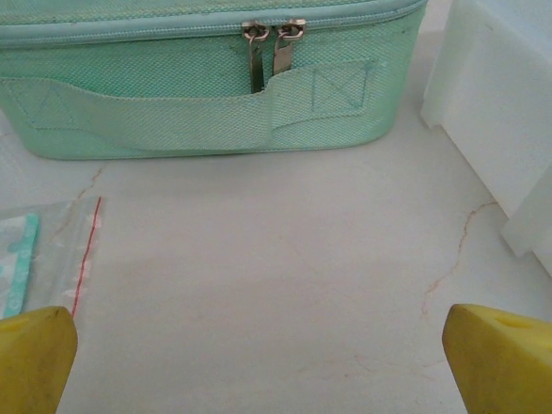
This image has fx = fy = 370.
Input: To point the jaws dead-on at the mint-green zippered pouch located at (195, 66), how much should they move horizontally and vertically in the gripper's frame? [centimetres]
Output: 2.8 centimetres left; 4.9 centimetres up
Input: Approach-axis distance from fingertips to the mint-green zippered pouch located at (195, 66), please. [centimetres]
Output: 10.8 centimetres
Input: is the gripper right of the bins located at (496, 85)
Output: Nope
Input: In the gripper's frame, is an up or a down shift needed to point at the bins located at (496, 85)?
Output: Up
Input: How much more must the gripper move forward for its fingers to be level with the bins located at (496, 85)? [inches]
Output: 4.0 inches
